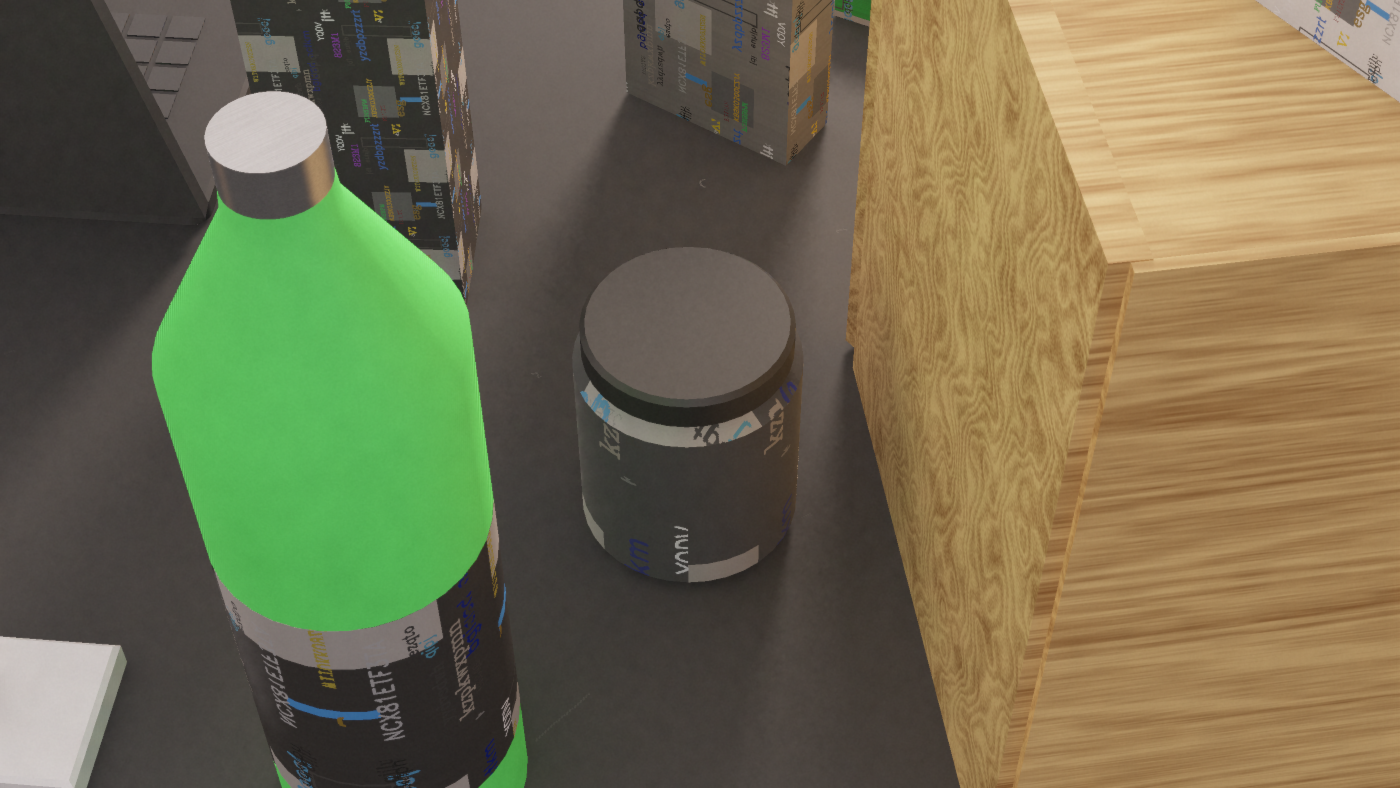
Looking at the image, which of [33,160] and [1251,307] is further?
[33,160]

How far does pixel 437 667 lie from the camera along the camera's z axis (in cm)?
62.9

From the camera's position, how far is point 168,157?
0.869m

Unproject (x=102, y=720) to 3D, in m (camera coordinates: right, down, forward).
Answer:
(-0.219, 0.120, 0.750)

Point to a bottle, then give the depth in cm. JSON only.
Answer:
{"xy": [340, 472], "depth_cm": 54.4}

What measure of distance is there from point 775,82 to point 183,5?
0.308 m

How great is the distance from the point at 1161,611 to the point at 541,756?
0.825ft

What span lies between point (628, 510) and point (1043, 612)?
0.210 meters

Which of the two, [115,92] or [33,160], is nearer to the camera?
[115,92]

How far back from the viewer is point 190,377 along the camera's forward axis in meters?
0.541

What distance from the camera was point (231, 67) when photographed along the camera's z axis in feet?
3.211

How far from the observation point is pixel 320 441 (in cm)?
53.7

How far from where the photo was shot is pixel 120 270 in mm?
908

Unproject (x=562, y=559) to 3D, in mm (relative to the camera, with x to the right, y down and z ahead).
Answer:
(-54, 65, 805)

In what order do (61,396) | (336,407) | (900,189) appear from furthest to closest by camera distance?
(61,396) → (900,189) → (336,407)

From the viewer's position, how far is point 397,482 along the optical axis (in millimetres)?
557

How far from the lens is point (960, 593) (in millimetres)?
701

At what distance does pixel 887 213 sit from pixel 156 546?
316 millimetres
